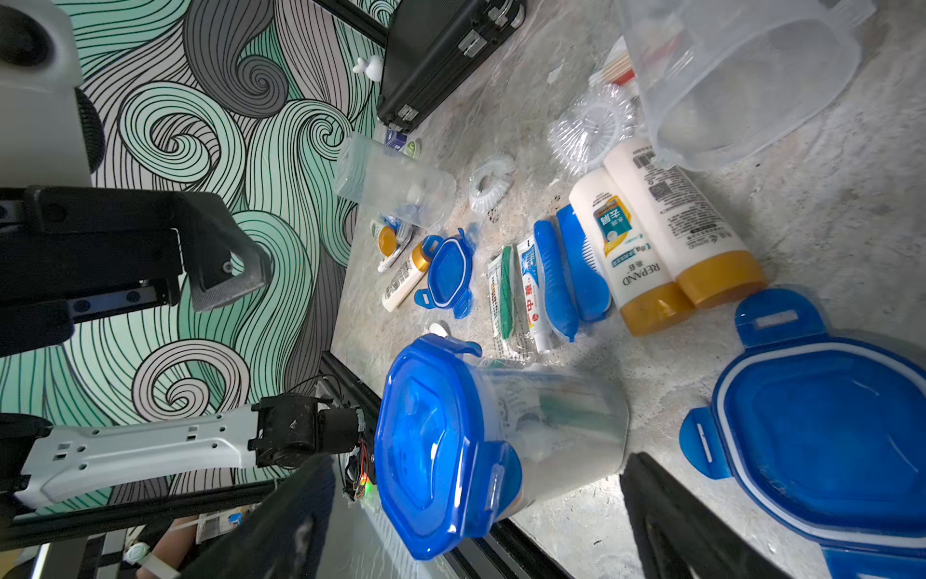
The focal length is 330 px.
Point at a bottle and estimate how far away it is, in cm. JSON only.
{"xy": [715, 270], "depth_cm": 17.7}
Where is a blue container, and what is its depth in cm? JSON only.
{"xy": [811, 425], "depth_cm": 15.3}
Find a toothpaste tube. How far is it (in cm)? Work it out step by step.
Pixel: (538, 324)
Edges: (523, 241), (544, 351)
Span in the image = sqrt((544 - 523)**2 + (351 - 241)**2) = 112 px
True span ~ 10.3 cm
Distance from the camera = focal length * true span / span in the image = 330 * 10.3 / 112 = 30.3 cm
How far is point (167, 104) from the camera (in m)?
0.594
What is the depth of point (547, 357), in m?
0.279
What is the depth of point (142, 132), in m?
0.580
